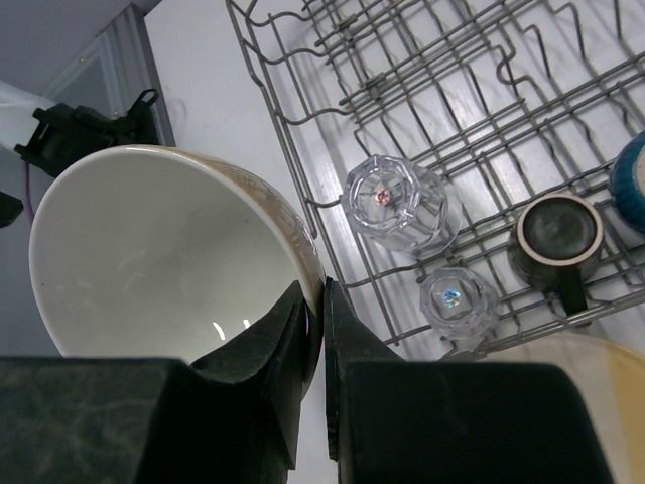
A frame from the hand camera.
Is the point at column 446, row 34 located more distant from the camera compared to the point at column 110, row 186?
yes
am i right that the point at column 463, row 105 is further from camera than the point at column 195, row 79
no
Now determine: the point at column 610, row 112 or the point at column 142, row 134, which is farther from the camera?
the point at column 142, row 134
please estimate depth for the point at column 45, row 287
6.0 inches
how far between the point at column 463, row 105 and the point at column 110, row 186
13.4 inches
